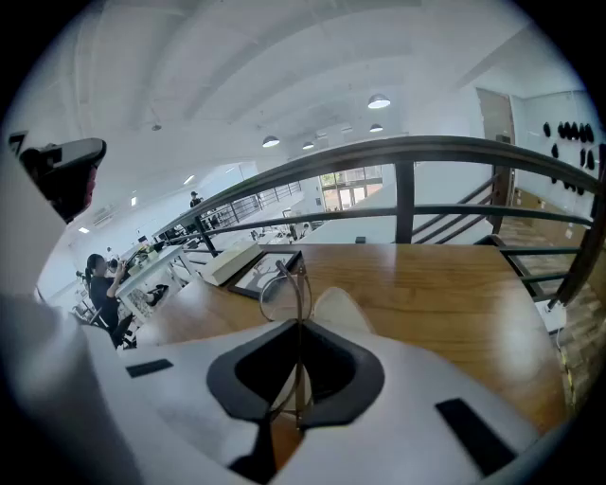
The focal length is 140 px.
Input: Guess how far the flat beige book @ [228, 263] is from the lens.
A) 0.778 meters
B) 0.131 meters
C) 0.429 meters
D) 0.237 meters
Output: C
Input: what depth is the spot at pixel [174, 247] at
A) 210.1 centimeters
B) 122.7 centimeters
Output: B
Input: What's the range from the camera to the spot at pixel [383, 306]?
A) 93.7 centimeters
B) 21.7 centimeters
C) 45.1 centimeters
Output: B
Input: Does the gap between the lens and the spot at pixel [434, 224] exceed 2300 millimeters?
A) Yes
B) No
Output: B
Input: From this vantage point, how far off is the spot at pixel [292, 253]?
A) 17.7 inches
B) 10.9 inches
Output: A
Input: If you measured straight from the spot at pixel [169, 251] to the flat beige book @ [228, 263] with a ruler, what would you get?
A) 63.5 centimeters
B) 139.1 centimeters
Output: B
